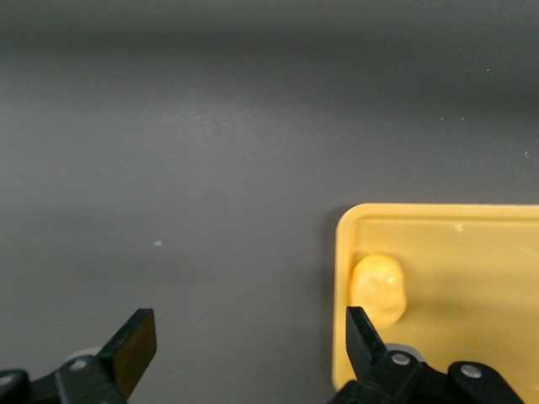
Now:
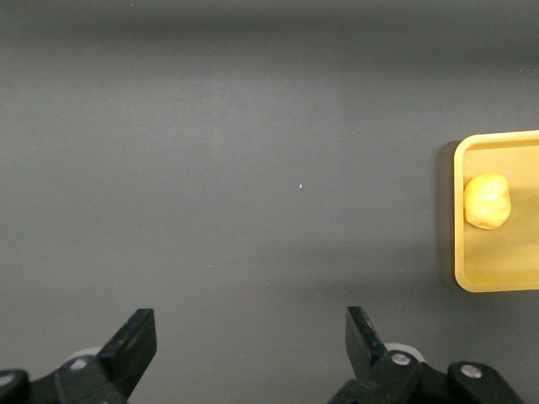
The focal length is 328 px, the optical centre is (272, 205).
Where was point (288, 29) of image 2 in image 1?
[146, 51]
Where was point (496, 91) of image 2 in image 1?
[407, 143]
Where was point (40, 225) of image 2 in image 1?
out of view
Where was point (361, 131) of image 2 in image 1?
[231, 183]
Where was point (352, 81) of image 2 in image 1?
[221, 119]
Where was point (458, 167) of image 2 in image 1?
[343, 243]
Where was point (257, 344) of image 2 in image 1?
out of view
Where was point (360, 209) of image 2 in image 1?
[227, 278]
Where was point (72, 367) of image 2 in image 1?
on the gripper
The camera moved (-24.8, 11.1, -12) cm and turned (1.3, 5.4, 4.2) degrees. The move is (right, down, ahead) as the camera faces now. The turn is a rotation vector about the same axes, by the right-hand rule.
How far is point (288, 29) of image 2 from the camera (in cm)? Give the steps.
Match in image 1: (146, 51)
Lens distortion: small
With the camera's turn undone = (146, 51) rotated by (-1.3, -5.4, -4.2) degrees = (99, 65)
Shift in x = 99 - 288 = -189 px
Pixels from centre = 99 - 272 = -173 px
Depth = (focal length × move right - pixels from centre × move ahead) / shift = (328 × (-24.8) - (-173) × (-12)) / (-189) = (-8134.4 - 2076) / (-189) = -10210.4 / (-189) = 54.0 cm
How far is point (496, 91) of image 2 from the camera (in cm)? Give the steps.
Match in image 1: (407, 143)
Lens distortion: small
With the camera's turn undone = (407, 143) rotated by (-1.3, -5.4, -4.2) degrees = (367, 144)
Shift in x = 367 - 496 = -129 px
Pixels from centre = 367 - 272 = 95 px
Depth = (focal length × move right - pixels from centre × move ahead) / shift = (328 × (-24.8) - 95 × (-12)) / (-129) = (-8134.4 - (-1140)) / (-129) = -6994.4 / (-129) = 54.2 cm
